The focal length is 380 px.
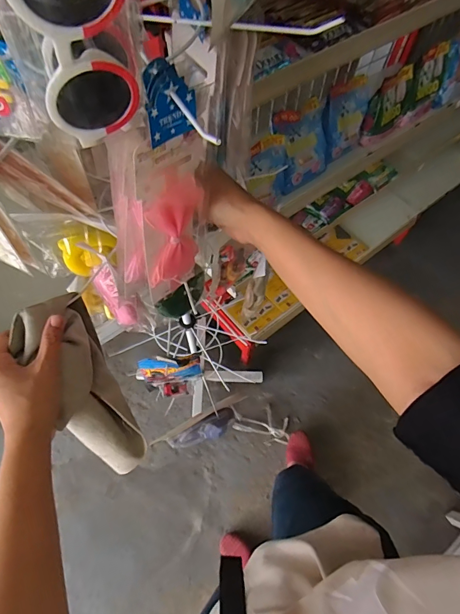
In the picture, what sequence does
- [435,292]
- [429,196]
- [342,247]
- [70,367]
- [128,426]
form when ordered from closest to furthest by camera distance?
1. [70,367]
2. [128,426]
3. [342,247]
4. [429,196]
5. [435,292]

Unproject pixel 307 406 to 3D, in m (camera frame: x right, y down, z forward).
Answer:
(0.290, 0.371, 1.423)

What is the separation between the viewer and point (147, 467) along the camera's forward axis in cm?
130.0

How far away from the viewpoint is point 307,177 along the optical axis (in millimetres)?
989

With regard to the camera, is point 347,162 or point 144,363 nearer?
point 144,363

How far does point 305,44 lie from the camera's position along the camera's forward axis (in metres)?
0.659

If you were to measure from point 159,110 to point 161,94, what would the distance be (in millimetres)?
11

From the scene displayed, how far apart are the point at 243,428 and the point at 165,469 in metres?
0.303

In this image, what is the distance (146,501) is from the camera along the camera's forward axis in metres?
1.254

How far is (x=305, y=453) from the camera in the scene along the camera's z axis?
1.263m

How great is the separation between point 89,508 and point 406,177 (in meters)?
1.758

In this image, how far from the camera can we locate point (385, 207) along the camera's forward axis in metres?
1.674

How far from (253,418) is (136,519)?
1.647 feet

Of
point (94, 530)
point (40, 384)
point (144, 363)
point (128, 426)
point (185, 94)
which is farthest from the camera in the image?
point (94, 530)

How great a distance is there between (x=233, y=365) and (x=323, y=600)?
1162mm

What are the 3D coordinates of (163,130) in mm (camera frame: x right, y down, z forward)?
(-52, -136, 295)

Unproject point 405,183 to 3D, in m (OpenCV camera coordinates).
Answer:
(0.748, -0.527, 1.630)

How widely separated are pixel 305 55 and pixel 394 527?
4.330 ft

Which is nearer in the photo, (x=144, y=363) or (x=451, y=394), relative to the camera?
(x=451, y=394)

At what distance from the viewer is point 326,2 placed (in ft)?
2.345

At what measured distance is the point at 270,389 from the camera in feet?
4.727

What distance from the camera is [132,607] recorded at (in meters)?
1.123

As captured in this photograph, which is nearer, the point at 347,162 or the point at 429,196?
the point at 347,162
